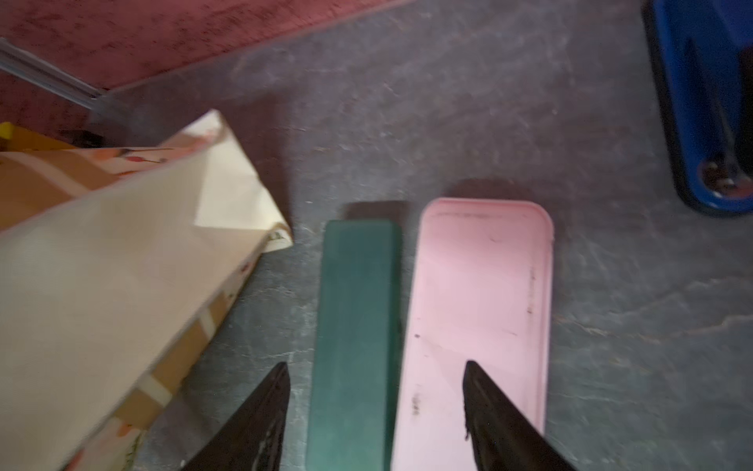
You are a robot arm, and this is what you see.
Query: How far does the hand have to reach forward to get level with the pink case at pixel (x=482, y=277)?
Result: 92 mm.
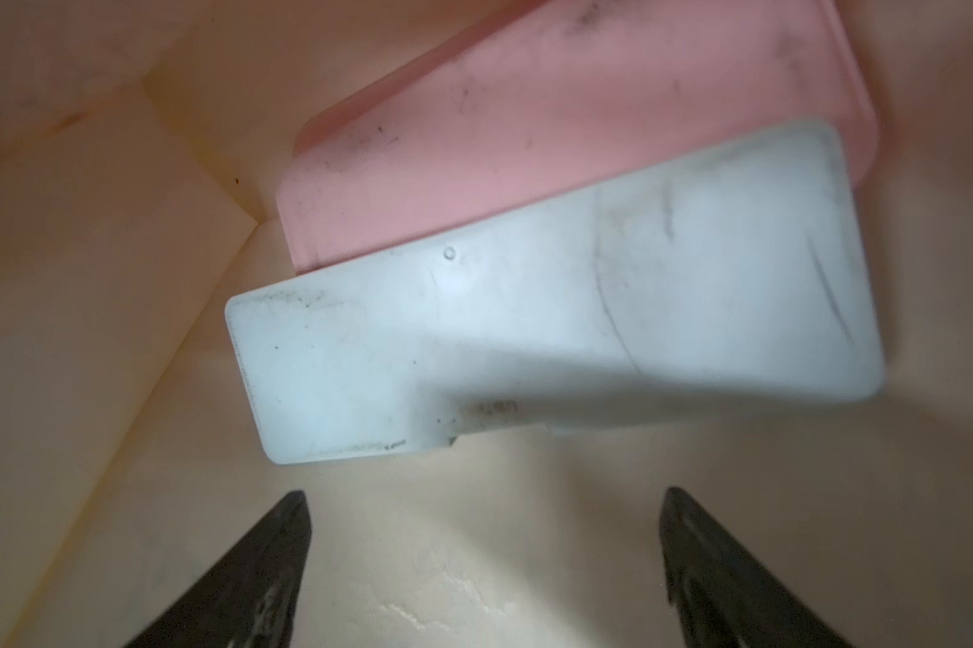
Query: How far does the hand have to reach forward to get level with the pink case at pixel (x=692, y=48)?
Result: 83 mm.
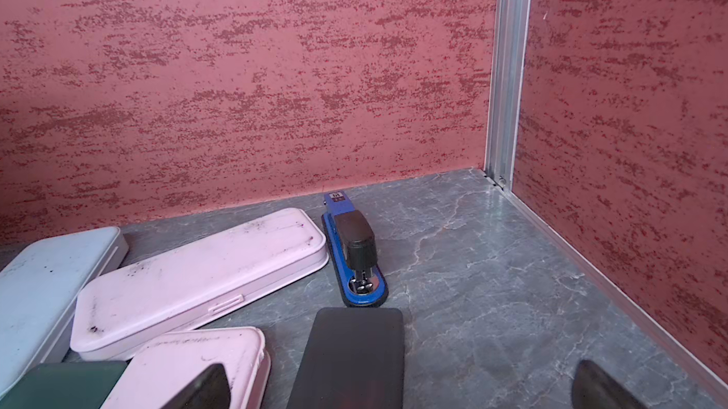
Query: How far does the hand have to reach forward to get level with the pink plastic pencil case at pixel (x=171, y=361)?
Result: 97 mm.
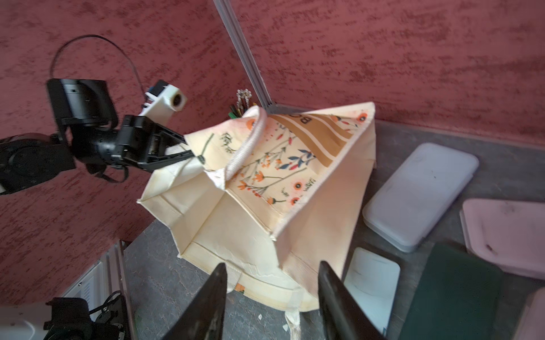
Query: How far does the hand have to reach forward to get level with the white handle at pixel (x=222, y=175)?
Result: 127 mm.
